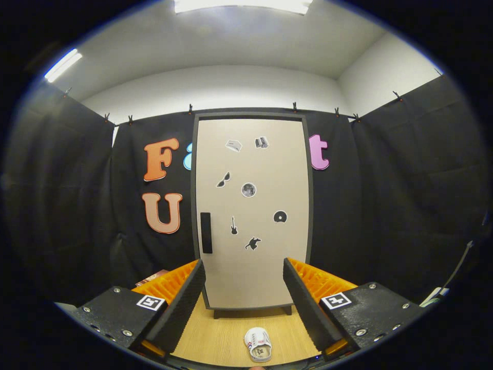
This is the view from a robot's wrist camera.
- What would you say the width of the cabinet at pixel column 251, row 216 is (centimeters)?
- 36.7 cm
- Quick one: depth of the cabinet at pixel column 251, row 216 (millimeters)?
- 497 mm
